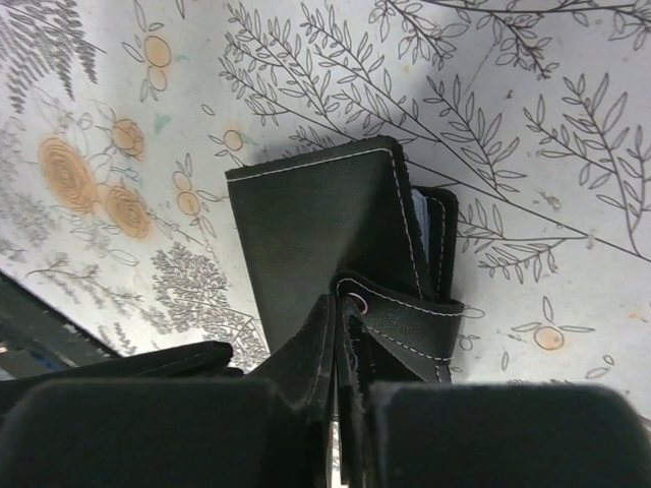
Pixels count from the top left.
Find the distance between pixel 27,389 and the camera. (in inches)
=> 3.7 in
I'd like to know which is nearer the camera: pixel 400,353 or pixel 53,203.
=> pixel 400,353
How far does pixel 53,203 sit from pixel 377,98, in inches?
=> 7.8 in
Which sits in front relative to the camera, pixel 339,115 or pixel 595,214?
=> pixel 595,214
